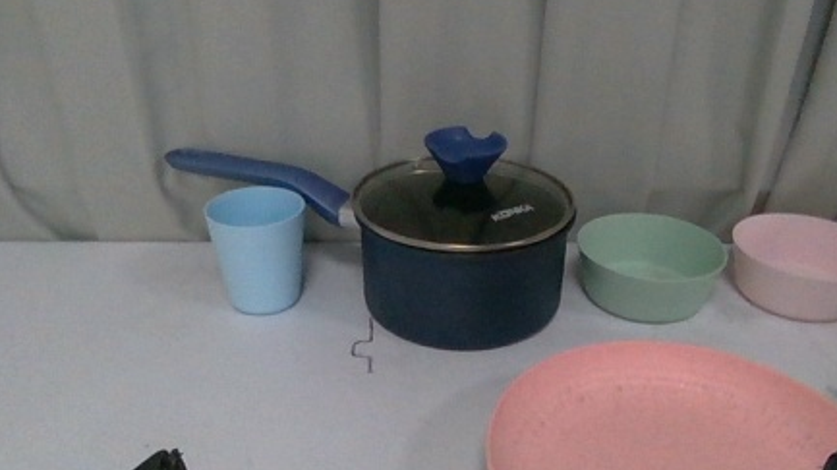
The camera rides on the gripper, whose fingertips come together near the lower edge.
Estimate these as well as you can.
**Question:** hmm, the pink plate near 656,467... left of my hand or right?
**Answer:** Right, no doubt.

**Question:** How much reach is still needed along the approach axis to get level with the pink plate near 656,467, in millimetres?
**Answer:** 268 millimetres ahead.

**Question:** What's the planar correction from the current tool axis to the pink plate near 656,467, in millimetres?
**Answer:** It's 133 millimetres to the right and 247 millimetres down.

